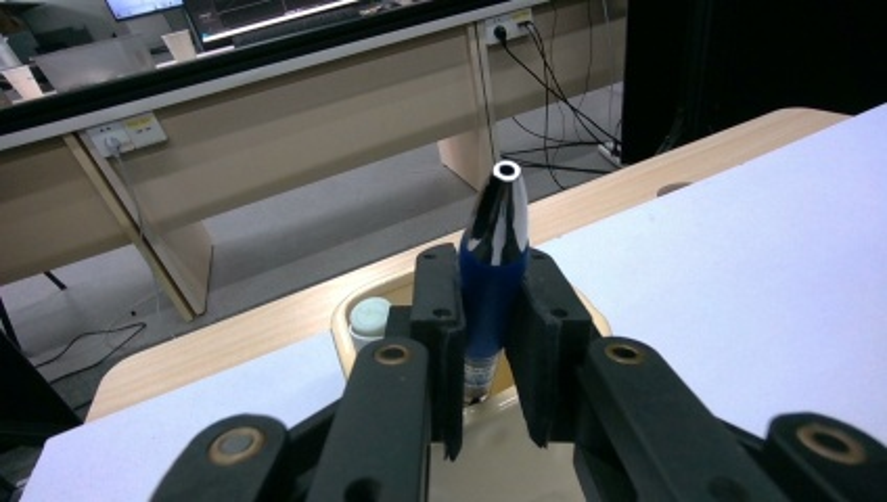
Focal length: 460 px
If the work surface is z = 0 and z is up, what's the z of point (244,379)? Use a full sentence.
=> Measured up from the work surface, point (244,379) is at 0.0 cm.
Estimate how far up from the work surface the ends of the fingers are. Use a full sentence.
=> The fingertips are 14.8 cm off the work surface.
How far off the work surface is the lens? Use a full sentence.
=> The camera is 21.7 cm above the work surface.
